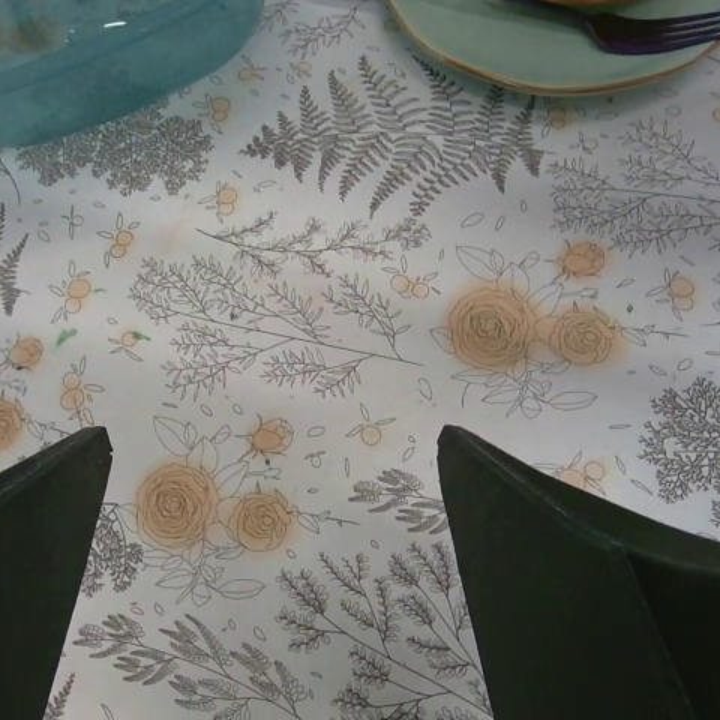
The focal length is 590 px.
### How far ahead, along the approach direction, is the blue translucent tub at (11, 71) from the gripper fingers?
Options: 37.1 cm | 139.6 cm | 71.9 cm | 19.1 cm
19.1 cm

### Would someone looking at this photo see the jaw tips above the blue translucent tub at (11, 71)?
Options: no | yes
no

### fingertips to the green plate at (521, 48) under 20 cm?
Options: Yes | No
No

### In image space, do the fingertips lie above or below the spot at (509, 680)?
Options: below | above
above

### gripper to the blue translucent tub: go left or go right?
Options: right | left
left

